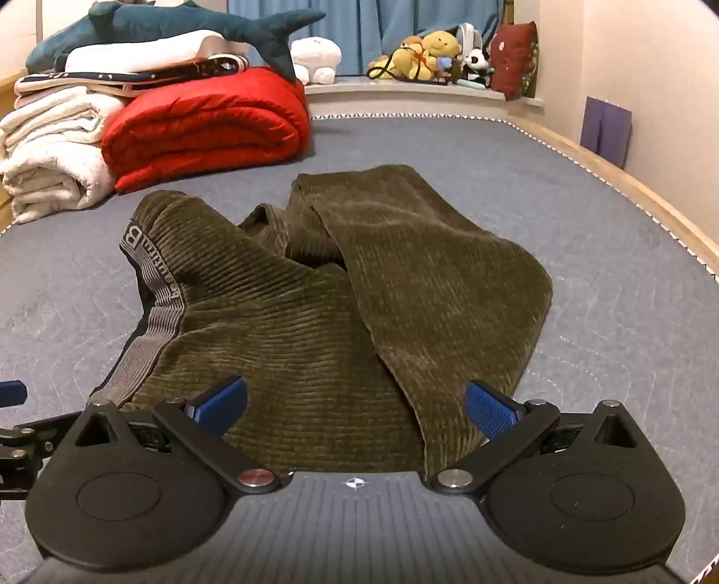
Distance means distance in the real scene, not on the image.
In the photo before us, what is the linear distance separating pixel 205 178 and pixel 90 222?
0.32 m

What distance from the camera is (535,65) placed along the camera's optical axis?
1057 mm

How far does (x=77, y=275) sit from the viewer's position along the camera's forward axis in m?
0.42

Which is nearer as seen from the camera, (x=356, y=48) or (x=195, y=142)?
(x=195, y=142)

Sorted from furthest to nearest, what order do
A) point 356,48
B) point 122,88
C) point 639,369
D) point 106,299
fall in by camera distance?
point 356,48, point 122,88, point 106,299, point 639,369

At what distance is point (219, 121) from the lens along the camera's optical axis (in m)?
0.67

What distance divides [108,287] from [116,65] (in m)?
0.79

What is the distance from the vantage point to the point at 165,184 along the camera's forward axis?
763 mm

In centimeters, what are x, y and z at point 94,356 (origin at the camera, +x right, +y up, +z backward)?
(-30.2, -6.1, -29.6)

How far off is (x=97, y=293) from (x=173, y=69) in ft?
2.33

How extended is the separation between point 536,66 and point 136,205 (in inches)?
63.48

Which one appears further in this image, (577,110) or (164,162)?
(577,110)

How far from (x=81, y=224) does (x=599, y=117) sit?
1827mm

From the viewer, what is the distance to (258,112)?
692 millimetres

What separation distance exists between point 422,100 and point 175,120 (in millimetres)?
1068

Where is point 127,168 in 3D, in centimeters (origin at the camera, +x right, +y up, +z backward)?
(-64.1, 37.4, -72.4)

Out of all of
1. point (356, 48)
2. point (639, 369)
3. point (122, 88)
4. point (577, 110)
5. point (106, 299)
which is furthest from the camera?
point (356, 48)

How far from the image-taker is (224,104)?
25.97 inches

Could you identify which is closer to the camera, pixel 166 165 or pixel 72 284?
pixel 72 284

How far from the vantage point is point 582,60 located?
0.99m

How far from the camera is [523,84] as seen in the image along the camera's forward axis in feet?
3.56

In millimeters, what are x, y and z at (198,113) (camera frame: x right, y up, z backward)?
(-384, 456, -655)

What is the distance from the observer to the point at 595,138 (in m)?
1.04
